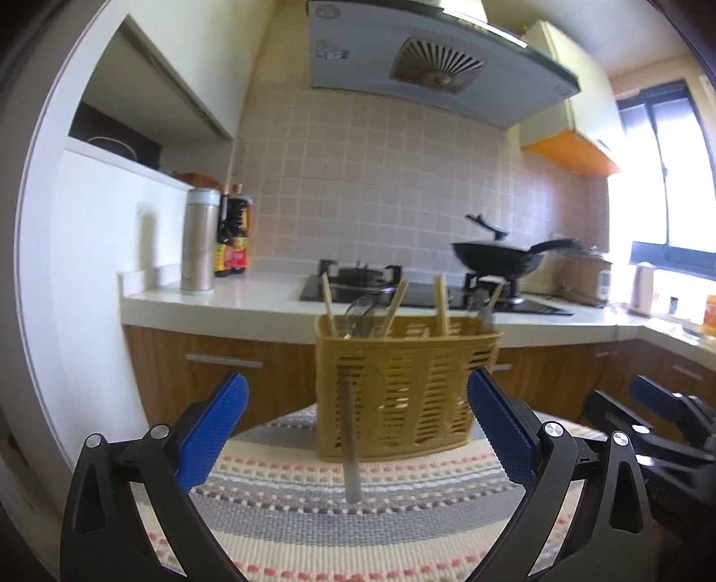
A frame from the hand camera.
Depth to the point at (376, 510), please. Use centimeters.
Approximately 19.1 cm.
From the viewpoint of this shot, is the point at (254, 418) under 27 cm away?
No.
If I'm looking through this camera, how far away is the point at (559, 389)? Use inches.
Approximately 21.7 in.
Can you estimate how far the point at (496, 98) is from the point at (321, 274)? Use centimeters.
Roughly 97.3 cm.
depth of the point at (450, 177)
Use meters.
0.994 m from the camera.
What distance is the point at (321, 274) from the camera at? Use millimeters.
It's roughly 736 mm from the lens.
